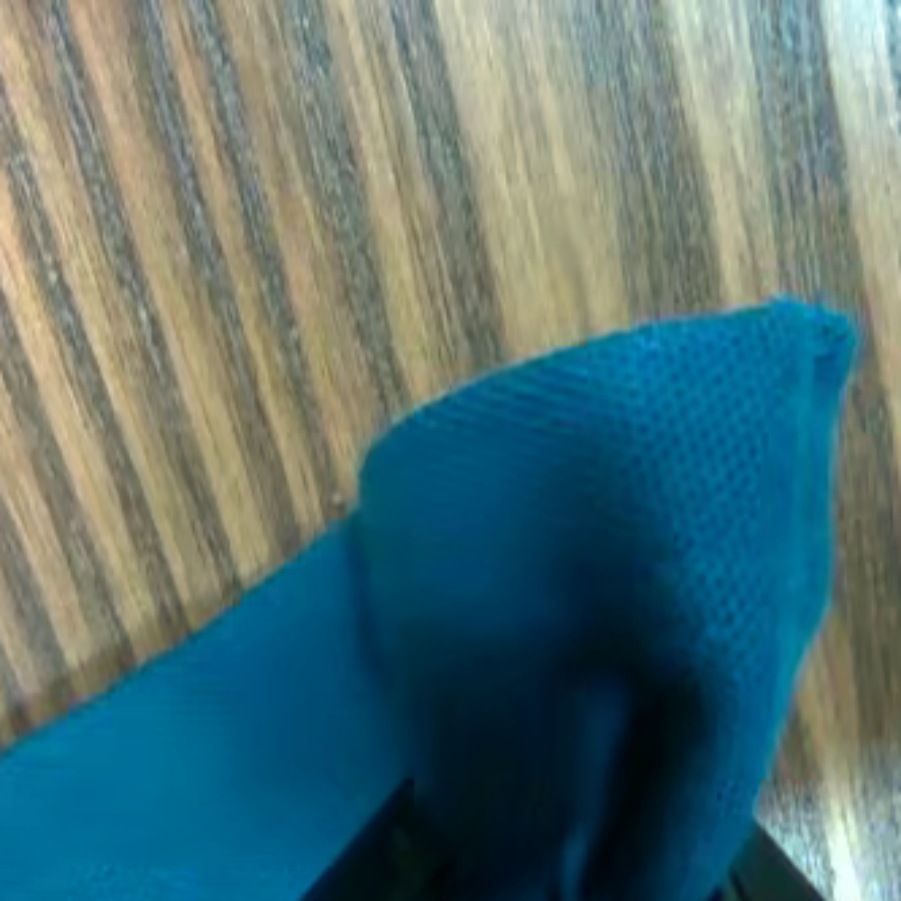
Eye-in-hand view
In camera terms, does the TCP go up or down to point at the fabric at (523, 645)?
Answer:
up
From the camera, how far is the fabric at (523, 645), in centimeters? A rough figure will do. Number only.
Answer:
8
